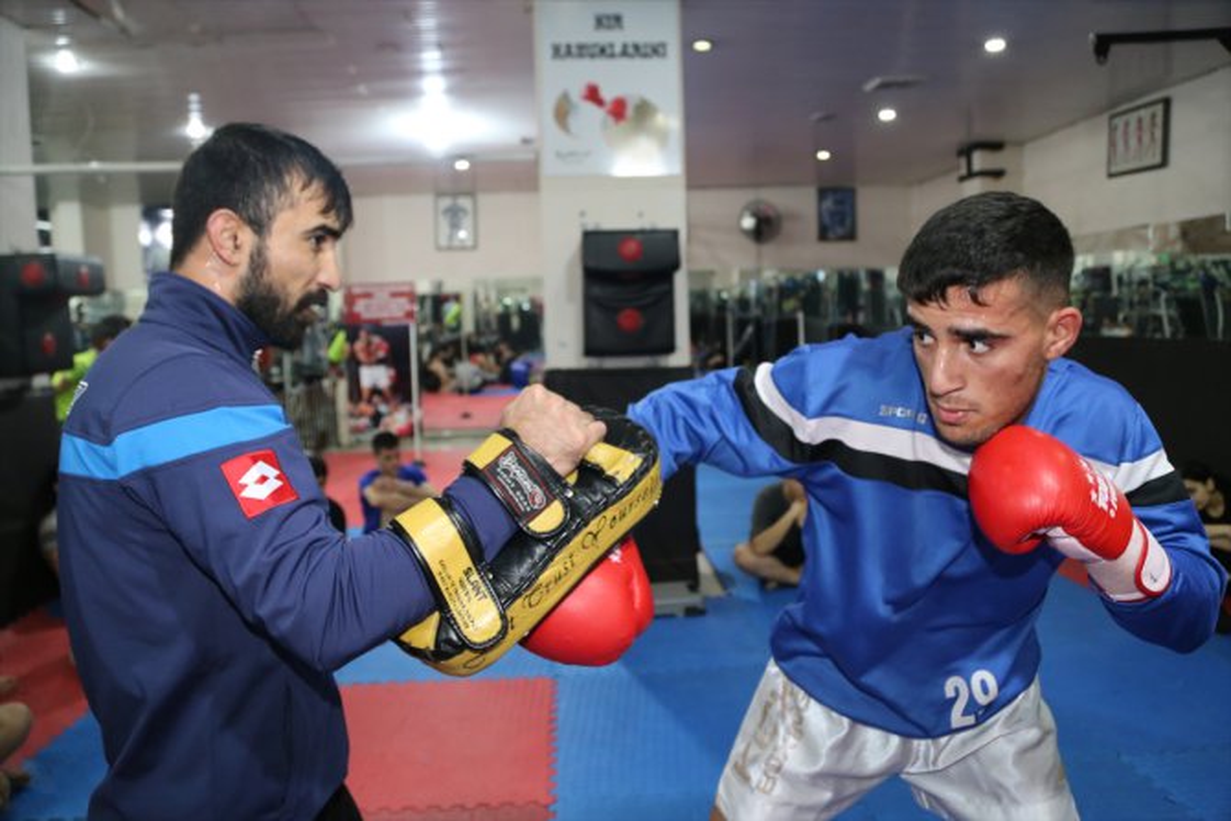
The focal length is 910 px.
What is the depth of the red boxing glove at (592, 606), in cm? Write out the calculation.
Edge pixels: (636, 543), (530, 652)
Actual size ≈ 23.5 cm
Size in pixels = √((636 − 530)² + (652 − 543)²) = 152 px
Depth = focal length × actual size / size in pixels = 910 × 23.5 / 152 = 140.7 cm
